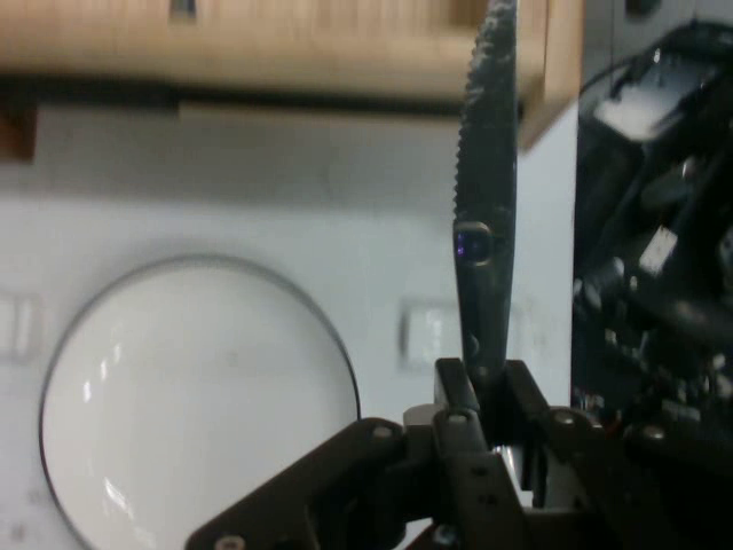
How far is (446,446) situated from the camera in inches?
4.98

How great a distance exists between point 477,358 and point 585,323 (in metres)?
0.63

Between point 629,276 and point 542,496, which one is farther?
point 629,276

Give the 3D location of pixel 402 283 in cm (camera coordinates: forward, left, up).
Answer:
(42.8, -2.2, -0.6)

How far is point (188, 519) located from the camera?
1.342ft

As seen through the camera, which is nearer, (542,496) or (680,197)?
(542,496)

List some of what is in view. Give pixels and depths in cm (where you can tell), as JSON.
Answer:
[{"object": "white tabletop", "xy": [286, 185], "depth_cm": 43.4}, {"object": "serrated knife", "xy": [487, 194], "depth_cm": 17.5}, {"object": "small white block", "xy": [426, 334], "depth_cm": 40.8}, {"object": "light wooden drawer", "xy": [299, 45]}, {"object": "bowl", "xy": [194, 401], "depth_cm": 41.5}]

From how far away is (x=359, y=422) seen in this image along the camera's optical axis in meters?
0.14

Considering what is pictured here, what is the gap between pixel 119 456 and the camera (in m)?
0.41

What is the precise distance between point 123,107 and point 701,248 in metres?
0.60

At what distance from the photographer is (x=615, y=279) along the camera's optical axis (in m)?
0.73

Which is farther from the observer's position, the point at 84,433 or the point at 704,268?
the point at 704,268

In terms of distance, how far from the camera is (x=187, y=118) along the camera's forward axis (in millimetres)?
438

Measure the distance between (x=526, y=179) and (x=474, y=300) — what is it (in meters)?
0.28

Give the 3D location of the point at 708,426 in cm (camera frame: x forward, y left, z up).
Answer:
(76.5, -37.3, -16.7)

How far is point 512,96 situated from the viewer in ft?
0.57

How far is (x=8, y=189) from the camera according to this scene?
432 mm

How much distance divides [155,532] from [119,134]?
0.791ft
